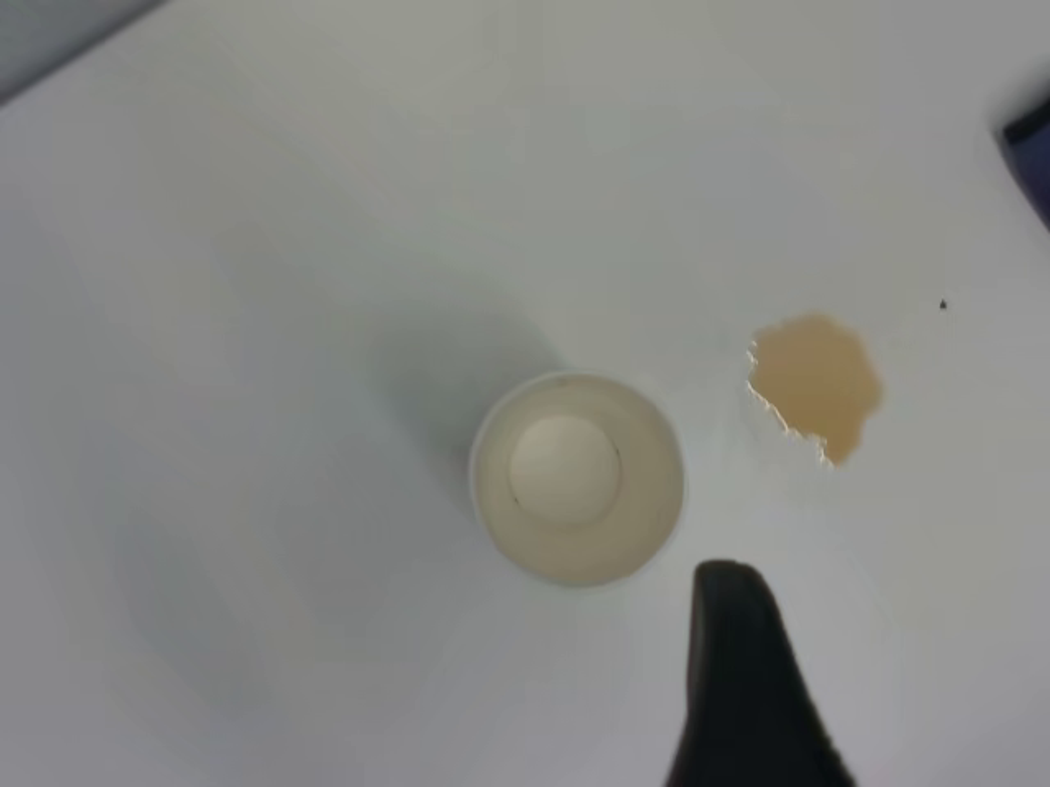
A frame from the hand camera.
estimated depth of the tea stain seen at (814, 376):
516 millimeters
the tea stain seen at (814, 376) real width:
70 millimeters
